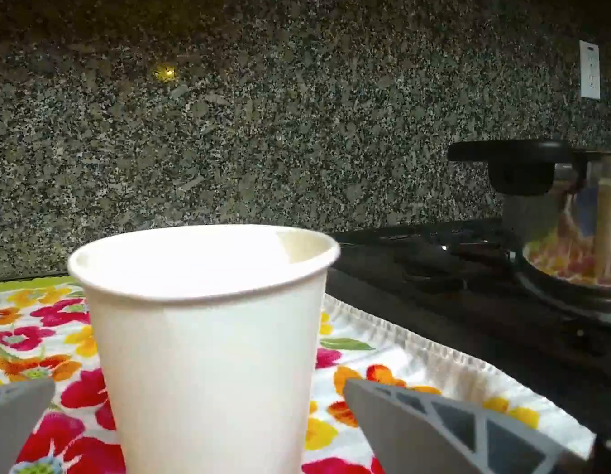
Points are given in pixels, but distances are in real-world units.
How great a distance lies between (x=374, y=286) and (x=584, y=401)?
0.198 meters

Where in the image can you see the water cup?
[204, 379]

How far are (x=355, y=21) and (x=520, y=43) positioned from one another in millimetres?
346

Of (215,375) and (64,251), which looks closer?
(215,375)

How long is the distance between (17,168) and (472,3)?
0.740 m

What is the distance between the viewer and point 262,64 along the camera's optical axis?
0.596 meters

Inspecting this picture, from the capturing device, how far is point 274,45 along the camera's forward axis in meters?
0.600

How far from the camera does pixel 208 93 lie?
0.568 meters

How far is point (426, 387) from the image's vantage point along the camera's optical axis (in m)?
0.267

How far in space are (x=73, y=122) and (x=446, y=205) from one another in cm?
59.6

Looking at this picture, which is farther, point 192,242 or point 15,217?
point 15,217

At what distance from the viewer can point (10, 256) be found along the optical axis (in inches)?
18.89

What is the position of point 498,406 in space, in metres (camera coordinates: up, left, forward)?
(-0.079, -0.094, 0.215)

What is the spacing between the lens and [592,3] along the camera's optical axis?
896 mm

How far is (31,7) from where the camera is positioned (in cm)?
45.2

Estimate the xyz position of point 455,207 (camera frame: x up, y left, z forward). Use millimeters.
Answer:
(50, -254, 791)

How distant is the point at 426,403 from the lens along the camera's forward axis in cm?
9.0
